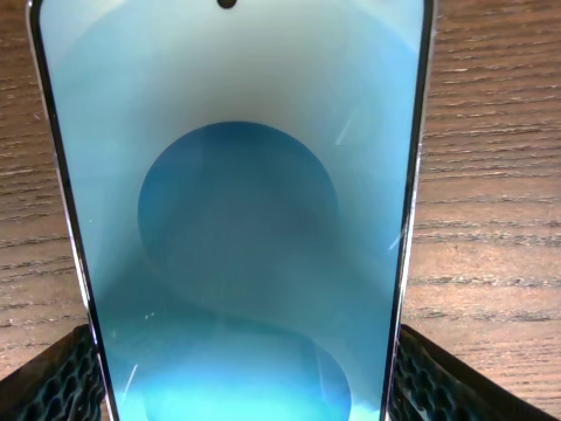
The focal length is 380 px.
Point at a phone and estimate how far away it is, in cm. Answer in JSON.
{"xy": [233, 107], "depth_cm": 7.4}
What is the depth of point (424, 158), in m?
0.083
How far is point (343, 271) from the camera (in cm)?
8.5
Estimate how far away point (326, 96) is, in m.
0.073
